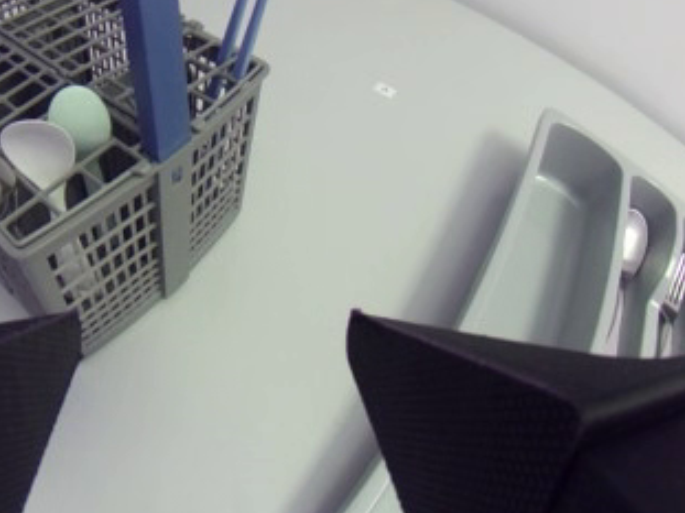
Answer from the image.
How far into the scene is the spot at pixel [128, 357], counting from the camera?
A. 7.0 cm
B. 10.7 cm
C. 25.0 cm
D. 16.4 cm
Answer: C
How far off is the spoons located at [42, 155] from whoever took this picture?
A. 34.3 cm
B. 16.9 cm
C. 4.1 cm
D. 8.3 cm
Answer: B
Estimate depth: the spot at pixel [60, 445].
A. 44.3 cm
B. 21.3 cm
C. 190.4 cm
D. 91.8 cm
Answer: B
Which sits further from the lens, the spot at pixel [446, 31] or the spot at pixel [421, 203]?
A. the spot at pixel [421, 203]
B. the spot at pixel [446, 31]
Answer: B
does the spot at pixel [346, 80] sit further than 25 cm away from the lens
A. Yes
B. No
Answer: A
